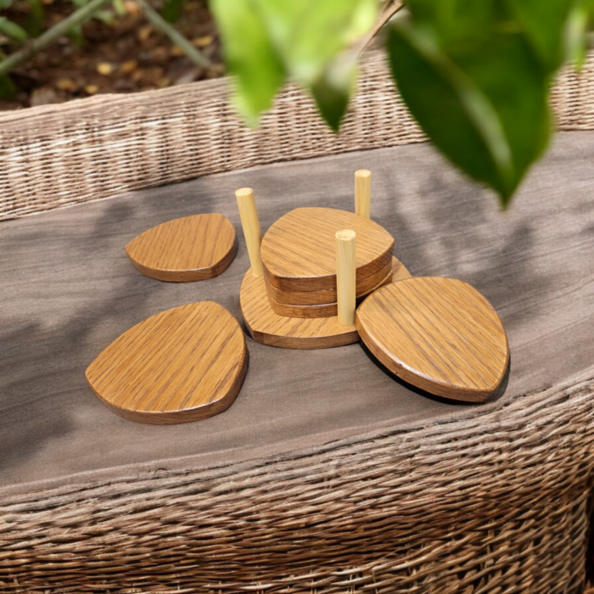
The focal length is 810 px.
Who is nearer to the camera, the stack of coasters at 316,260 or the spot at pixel 10,496? Tell me briefly.
Answer: The spot at pixel 10,496 sits closer.
How distant is the wooden coaster at 172,366 from the stack of coasters at 316,260 (mm)? Roughly is fine. Tell me briefly.
Answer: 129 mm
Identify whichever of the wooden coaster at 172,366 and the spot at pixel 90,509 lies farther from the camera. Tell me briefly.
Answer: Looks like the wooden coaster at 172,366.
